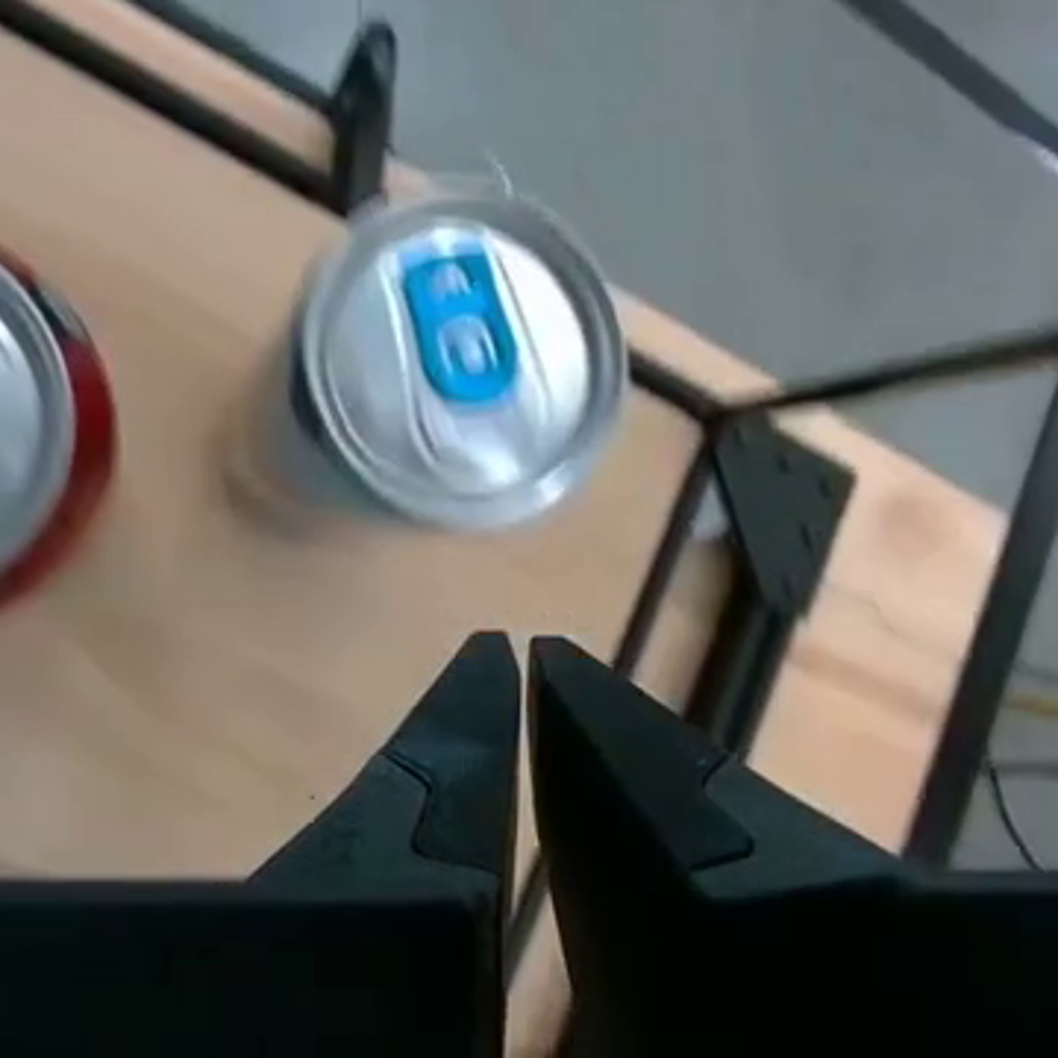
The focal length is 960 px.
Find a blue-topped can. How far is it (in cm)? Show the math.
Location: (459, 351)
Edges: (425, 520), (492, 195)
Apparent span = sqrt((492 - 425)^2 + (520 - 195)^2) = 332 px
Actual span ≈ 5.1 cm
Distance = focal length * actual span / apparent span = 960 * 5.1 / 332 = 14.7 cm
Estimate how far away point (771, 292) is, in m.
1.336
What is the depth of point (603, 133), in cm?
126.3
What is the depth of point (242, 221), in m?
0.269
